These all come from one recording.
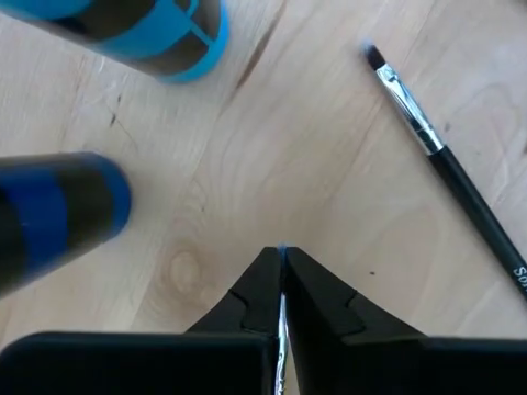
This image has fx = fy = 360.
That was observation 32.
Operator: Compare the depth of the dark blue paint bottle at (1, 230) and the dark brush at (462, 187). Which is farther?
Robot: the dark brush
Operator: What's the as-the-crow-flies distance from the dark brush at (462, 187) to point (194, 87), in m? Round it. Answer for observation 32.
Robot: 0.09 metres
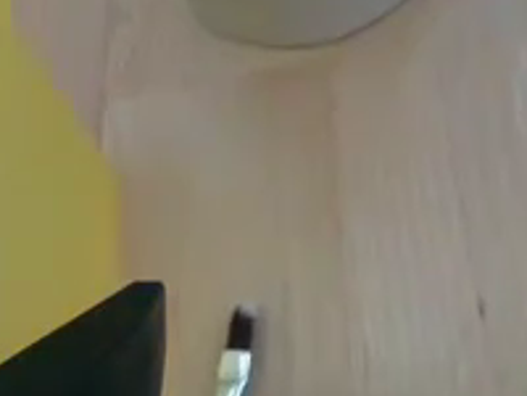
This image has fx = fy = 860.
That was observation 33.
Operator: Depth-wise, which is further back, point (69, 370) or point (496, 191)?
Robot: point (496, 191)
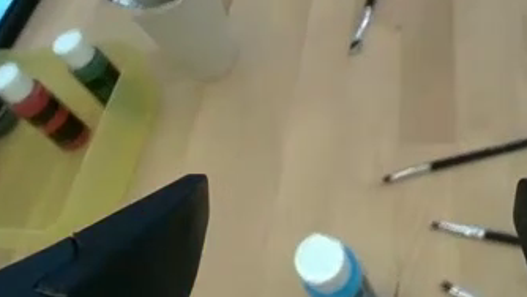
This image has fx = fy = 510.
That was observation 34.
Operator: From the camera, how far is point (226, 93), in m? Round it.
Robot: 0.49 metres
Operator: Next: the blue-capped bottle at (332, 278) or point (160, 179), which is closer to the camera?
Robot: the blue-capped bottle at (332, 278)
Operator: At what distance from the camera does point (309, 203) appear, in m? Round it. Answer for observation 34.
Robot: 0.40 metres
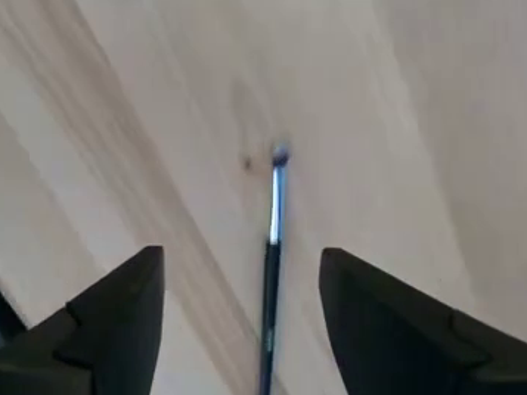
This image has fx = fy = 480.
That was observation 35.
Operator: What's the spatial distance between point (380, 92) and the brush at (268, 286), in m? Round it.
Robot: 0.09 metres
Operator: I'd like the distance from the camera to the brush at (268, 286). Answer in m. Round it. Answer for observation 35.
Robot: 0.21 metres
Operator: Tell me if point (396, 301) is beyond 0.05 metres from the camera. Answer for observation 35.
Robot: yes
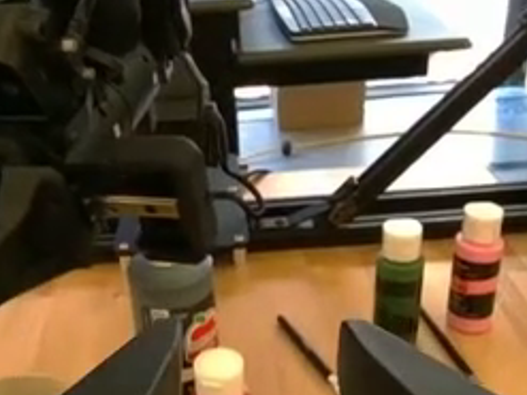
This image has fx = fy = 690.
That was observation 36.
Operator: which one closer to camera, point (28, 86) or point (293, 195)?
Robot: point (28, 86)
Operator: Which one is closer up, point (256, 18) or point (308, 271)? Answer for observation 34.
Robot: point (308, 271)
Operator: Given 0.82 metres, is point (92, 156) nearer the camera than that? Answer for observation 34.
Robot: yes
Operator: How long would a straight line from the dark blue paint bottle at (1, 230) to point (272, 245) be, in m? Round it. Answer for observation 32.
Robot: 0.08 metres
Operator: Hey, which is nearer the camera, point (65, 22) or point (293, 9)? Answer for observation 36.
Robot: point (65, 22)
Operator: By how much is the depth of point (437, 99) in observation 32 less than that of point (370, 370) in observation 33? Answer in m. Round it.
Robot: 0.03 metres
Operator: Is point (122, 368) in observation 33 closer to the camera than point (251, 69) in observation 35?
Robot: yes
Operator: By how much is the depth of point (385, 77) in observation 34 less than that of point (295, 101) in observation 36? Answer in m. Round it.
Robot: 2.86 metres
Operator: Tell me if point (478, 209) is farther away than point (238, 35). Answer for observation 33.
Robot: no
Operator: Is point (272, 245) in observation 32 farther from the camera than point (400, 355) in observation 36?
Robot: yes
